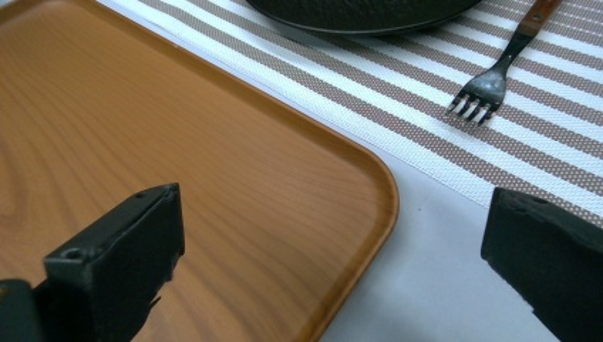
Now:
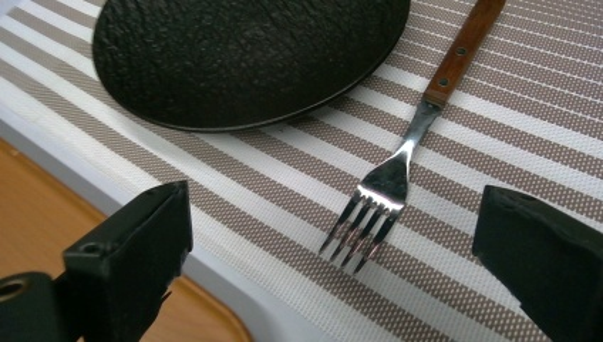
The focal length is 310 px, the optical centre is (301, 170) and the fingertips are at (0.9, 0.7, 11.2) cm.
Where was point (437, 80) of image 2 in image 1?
[531, 14]
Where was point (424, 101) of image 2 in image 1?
[517, 33]
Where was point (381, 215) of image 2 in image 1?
[482, 110]
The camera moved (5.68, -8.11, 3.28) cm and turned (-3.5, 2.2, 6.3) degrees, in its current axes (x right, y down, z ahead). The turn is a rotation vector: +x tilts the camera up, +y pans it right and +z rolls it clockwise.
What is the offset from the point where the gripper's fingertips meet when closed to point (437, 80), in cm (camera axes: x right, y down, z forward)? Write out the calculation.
Same point in image 1: (531, 14)
Lens distortion: small
Without the rotation = (531, 14) rotated by (3.5, -2.2, -6.3) degrees = (501, -30)
Parallax in y = -30 - 80 = -110 px
Pixels from centre = -30 - 170 = -200 px
Depth = (focal length · move down - pixels from centre · move ahead) / parallax = (310 · (-8.11) - (-200) · 3.28) / (-110) = (-2514.1 - (-656)) / (-110) = -1858.1 / (-110) = 16.9 cm
Right of the camera = (x - centre x) · depth / focal length = (437 - 301) · 16.9 / 310 = 7.4 cm
Down from the camera = (y - centre y) · depth / focal length = (80 - 170) · 16.9 / 310 = -4.9 cm
Offset = (right, down, depth) - fingertips = (7.4, -4.9, 16.9) - (0.9, 0.7, 11.2) = (6.5, -5.6, 5.7) cm
Between the fingers? no
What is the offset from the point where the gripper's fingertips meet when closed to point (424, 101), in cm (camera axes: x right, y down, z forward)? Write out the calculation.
Same point in image 1: (517, 33)
Lens distortion: small
Without the rotation = (517, 33) rotated by (3.5, -2.2, -6.3) degrees = (489, -9)
Parallax in y = -9 - 101 = -110 px
Pixels from centre = -9 - 170 = -179 px
Depth = (focal length · move down - pixels from centre · move ahead) / parallax = (310 · (-8.11) - (-179) · 3.28) / (-110) = (-2514.1 - (-587.12)) / (-110) = -1926.98 / (-110) = 17.5 cm
Right of the camera = (x - centre x) · depth / focal length = (424 - 301) · 17.5 / 310 = 6.9 cm
Down from the camera = (y - centre y) · depth / focal length = (101 - 170) · 17.5 / 310 = -3.9 cm
Offset = (right, down, depth) - fingertips = (6.9, -3.9, 17.5) - (0.9, 0.7, 11.2) = (6.0, -4.6, 6.3) cm
Between the fingers? no
